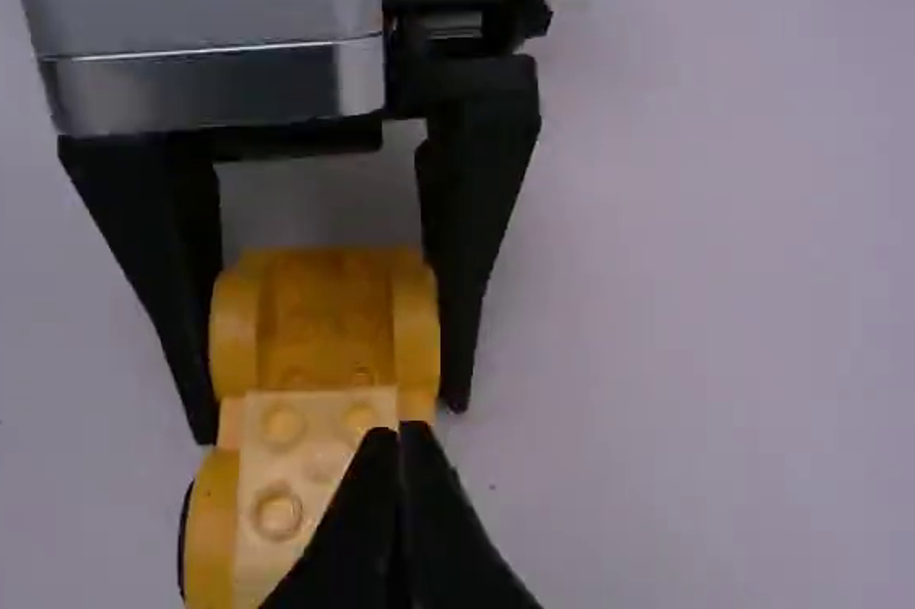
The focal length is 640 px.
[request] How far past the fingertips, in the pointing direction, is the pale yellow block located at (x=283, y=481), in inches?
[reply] 1.0 in
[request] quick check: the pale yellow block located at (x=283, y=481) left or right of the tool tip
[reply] left
